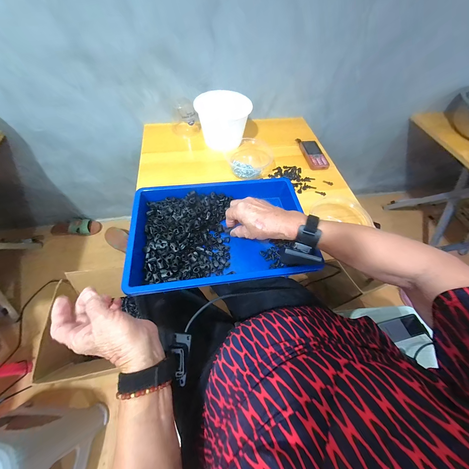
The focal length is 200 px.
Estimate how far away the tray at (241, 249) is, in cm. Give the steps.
Edges: (122, 290), (321, 264)
Physical size parallel to the image plane: about 45.2 cm
Size in the image = sqrt((321 - 122)^2 + (290 - 264)^2) = 201 px
Depth = focal length * physical size / size in the image = 200 * 45.2 / 201 = 45.0 cm
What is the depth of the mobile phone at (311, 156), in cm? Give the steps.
Edges: (297, 140), (328, 168)
Physical size parallel to the image plane: about 13.6 cm
Size in the image = sqrt((328 - 297)^2 + (168 - 140)^2) = 42 px
Depth = focal length * physical size / size in the image = 200 * 13.6 / 42 = 64.8 cm
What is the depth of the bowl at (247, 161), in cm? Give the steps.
Edges: (226, 158), (273, 158)
Physical size parallel to the image plane: about 13.8 cm
Size in the image = 273 - 226 = 47 px
Depth = focal length * physical size / size in the image = 200 * 13.8 / 47 = 58.7 cm
